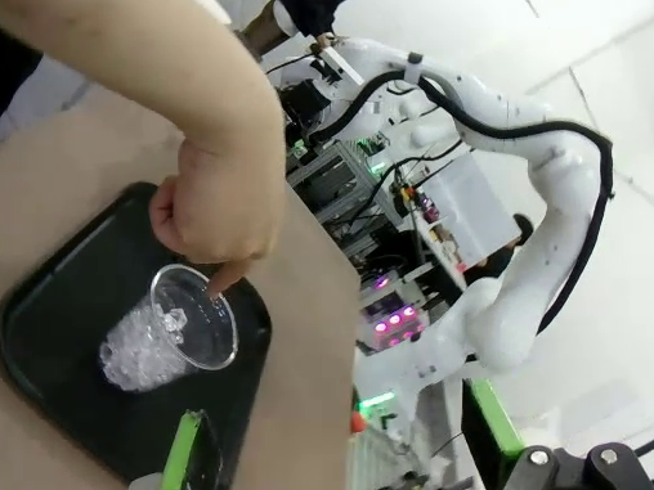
<question>So how far is the point at 542,246 from the point at 323,268 (metres)? Number only.</question>
<answer>0.421</answer>
<question>checking depth order, the cup at 169,338 or the point at 339,58 nearer the camera?</question>
<answer>cup at 169,338</answer>
<question>How far is the point at 408,265 from where the picture was taken (metres)? Number only.</question>
<answer>2.894</answer>
<question>Camera distance of the point at 595,138 (metres)? Number only.</question>
<answer>0.667</answer>
<question>Please determine how far apart the cup at 169,338 and the point at 339,58 are. [metres] Number only.</question>
<answer>0.511</answer>
